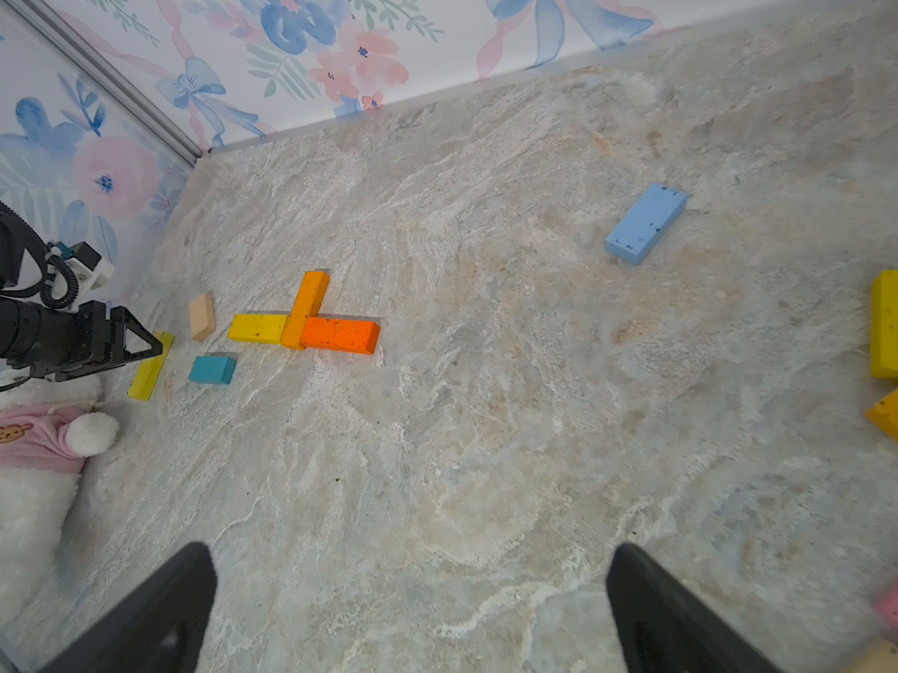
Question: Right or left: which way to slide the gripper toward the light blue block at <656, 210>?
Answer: Easy: right.

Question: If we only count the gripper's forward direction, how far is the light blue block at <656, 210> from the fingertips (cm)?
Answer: It's 27.9 centimeters.

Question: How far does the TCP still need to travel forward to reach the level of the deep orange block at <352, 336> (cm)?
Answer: 31.0 centimeters in the pointing direction.

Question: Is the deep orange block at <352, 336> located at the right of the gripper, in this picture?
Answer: no

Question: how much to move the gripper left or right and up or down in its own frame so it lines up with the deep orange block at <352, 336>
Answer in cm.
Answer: You'd move 6.7 centimeters left and 10.5 centimeters down.

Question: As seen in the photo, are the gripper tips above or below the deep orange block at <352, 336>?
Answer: In the photo, the gripper tips are below the deep orange block at <352, 336>.

